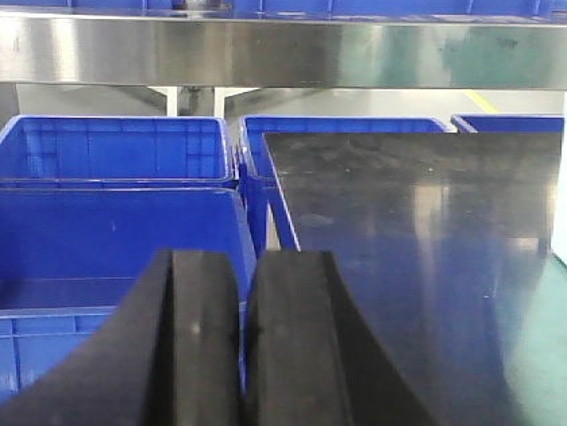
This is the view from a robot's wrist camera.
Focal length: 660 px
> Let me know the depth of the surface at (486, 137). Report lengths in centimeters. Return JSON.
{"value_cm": 65.0}
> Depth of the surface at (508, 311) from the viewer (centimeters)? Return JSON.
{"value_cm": 39.5}
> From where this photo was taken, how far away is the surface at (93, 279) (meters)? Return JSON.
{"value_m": 1.045}
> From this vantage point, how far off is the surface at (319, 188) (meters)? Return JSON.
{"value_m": 0.524}
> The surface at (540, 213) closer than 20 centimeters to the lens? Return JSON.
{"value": false}
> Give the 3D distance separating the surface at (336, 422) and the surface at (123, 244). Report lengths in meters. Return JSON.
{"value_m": 1.014}
